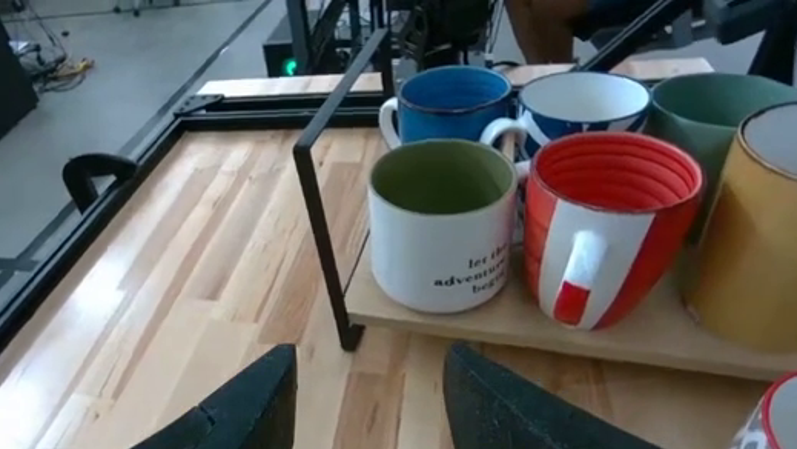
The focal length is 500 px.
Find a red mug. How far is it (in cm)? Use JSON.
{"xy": [613, 183], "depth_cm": 30.7}
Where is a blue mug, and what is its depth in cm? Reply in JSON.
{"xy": [446, 86], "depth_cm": 39.9}
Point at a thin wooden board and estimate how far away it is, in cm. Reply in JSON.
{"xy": [658, 339], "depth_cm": 31.7}
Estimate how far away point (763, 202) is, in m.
0.240
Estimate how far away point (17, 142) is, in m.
3.023
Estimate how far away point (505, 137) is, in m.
0.349
